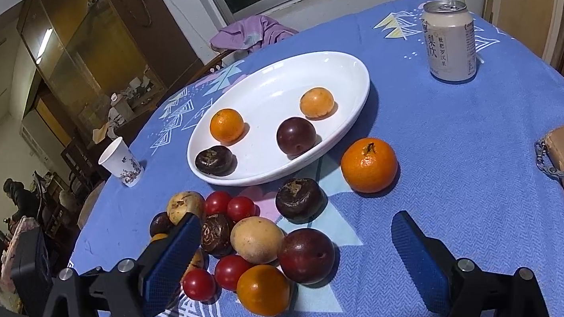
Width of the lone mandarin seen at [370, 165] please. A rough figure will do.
44 millimetres
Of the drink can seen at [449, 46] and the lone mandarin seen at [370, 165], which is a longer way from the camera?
the drink can
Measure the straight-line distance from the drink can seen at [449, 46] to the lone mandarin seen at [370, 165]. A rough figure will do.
168 millimetres
